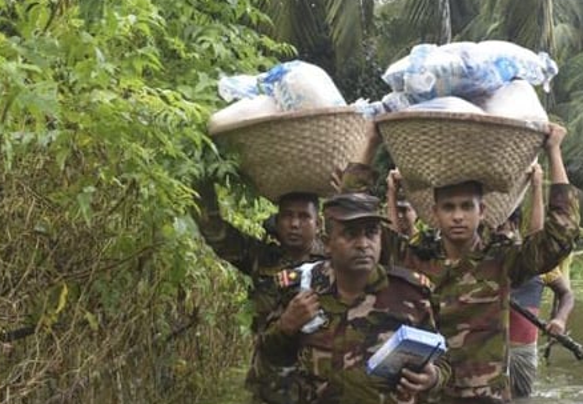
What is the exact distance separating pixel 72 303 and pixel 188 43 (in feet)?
5.86

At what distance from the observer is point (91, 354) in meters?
4.74

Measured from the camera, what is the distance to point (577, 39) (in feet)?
87.4

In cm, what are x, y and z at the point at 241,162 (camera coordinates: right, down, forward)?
(-22, -18, 461)

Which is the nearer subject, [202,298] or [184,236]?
[184,236]

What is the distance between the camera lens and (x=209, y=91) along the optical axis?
5190 mm

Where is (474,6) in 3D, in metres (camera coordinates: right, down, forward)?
(3.92, -4.19, 22.04)

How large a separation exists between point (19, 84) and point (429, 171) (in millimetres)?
1751

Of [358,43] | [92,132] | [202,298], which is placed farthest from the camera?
[358,43]

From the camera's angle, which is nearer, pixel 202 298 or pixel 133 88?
pixel 133 88

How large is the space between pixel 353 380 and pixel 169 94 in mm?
1324

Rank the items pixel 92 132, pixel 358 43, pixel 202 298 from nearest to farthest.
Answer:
pixel 92 132 < pixel 202 298 < pixel 358 43

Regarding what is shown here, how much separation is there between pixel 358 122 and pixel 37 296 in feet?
4.94

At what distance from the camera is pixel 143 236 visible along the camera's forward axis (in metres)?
4.69

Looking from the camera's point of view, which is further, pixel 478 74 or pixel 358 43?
pixel 358 43

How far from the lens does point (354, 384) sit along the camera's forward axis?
161 inches

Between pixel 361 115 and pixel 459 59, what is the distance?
487 mm

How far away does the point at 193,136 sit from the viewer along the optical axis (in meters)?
4.12

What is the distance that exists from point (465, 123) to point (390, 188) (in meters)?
1.62

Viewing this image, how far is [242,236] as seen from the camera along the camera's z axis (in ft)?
16.6

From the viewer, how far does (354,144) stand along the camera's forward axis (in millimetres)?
4499

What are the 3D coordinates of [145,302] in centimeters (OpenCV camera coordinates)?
(-76, 52, 546)

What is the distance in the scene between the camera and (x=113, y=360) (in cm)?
518
